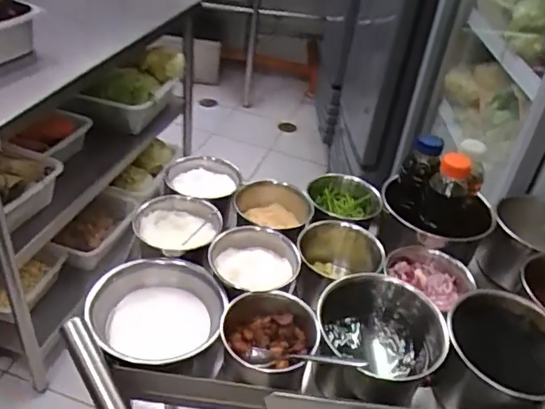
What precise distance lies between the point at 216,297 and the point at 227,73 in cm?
206.2

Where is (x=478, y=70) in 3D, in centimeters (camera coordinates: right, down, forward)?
(47.6, -31.1, 125.1)

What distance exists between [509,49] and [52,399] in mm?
1393

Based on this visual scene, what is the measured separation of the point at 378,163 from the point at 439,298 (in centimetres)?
98.4

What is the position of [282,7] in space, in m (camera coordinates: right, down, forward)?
(0.043, -0.839, 2.299)

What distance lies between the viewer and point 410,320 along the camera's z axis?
0.683 meters

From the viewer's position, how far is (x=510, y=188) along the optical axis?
3.047ft

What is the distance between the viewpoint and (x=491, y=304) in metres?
0.700

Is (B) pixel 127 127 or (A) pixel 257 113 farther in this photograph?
(A) pixel 257 113

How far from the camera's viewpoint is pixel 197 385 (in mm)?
640

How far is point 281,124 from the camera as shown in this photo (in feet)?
8.218

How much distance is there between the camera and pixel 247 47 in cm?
276.3

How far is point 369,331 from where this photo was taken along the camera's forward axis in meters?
0.722

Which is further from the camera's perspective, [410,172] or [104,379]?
[410,172]

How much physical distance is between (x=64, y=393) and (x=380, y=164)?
1131 mm

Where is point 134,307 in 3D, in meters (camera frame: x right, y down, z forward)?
(-0.193, 0.144, 0.758)

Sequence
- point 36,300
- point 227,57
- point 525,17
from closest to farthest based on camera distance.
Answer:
point 525,17 → point 36,300 → point 227,57

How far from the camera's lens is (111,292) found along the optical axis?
2.281 feet

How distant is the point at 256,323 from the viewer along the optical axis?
705mm

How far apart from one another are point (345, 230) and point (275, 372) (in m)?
0.276

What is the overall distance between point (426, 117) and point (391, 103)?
0.336 feet

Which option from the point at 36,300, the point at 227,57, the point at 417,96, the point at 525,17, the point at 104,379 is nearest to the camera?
the point at 104,379

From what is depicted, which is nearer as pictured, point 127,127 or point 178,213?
point 178,213
